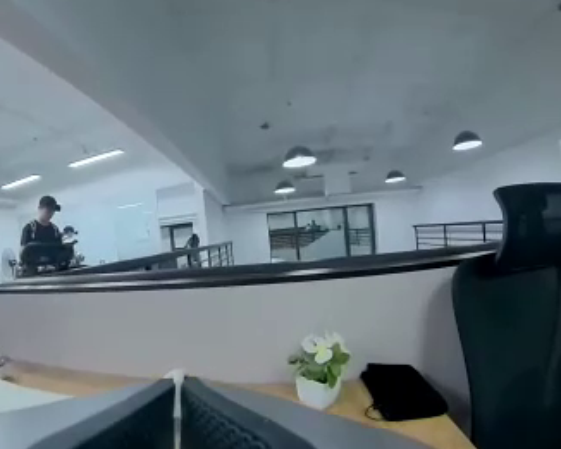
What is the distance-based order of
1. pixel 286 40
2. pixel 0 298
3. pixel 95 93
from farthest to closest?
pixel 286 40 → pixel 95 93 → pixel 0 298

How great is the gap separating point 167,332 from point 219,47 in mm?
3393

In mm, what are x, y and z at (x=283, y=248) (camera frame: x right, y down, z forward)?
(80, 620, 6978)

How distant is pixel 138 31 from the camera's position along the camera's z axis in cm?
170.3

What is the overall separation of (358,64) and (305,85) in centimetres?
84.1

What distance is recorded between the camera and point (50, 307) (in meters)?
0.499

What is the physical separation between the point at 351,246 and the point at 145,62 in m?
6.348

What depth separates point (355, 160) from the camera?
7.108 metres

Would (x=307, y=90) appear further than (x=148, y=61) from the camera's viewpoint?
Yes

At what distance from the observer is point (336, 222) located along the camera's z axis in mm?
7126

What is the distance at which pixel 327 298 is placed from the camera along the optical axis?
0.567 m

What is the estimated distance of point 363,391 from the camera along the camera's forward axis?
50.9cm

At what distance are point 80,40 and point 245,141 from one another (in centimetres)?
462.8

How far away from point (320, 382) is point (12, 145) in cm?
598.8

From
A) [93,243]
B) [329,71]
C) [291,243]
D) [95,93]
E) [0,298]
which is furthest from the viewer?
[291,243]

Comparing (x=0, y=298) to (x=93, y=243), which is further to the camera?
(x=93, y=243)

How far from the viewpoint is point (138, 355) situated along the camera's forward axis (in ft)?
1.701

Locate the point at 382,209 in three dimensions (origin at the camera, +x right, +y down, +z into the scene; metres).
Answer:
(2.744, -0.427, 7.320)

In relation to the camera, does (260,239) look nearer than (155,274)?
No

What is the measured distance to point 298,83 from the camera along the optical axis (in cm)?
394.7

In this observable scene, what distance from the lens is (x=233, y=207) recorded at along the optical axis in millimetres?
7020

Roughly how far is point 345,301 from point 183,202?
5061 mm

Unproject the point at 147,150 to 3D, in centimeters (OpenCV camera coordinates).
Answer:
(-265.2, -162.2, 485.8)
